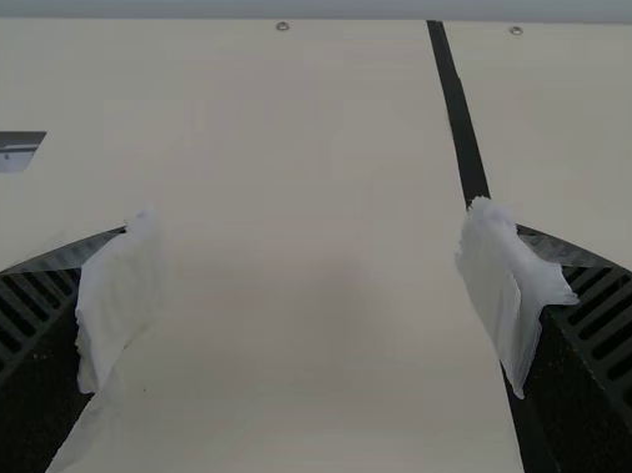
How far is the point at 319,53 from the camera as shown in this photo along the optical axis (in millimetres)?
503

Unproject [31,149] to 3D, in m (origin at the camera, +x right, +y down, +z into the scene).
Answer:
(-0.239, -0.074, 0.424)

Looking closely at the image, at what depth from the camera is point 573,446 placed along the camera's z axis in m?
0.074

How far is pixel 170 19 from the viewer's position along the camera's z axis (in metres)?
0.596

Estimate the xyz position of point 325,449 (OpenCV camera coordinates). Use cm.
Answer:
(0.5, 11.6, 26.5)

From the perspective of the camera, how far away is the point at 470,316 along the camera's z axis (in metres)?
0.311

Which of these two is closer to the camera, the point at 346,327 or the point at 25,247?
the point at 346,327

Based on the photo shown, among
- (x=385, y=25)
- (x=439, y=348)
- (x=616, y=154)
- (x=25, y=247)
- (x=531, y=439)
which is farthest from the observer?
(x=385, y=25)

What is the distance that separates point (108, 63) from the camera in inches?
19.76

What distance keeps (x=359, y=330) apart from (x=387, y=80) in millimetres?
268

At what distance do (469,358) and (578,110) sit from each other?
280 mm

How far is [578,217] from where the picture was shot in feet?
1.172

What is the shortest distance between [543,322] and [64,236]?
14.07 inches

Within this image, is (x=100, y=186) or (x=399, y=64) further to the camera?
(x=399, y=64)

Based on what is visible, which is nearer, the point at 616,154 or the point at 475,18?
the point at 616,154

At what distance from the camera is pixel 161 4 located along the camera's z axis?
585mm

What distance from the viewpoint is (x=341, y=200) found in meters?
0.376

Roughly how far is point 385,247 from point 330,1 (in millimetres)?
363

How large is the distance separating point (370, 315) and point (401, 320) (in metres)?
0.020

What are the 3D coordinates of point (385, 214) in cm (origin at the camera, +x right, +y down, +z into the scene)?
(5.2, -1.7, 36.6)

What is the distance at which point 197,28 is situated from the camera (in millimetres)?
543

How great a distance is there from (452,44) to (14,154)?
0.427 m

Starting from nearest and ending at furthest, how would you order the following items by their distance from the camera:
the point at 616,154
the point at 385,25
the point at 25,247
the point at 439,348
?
the point at 439,348, the point at 25,247, the point at 616,154, the point at 385,25
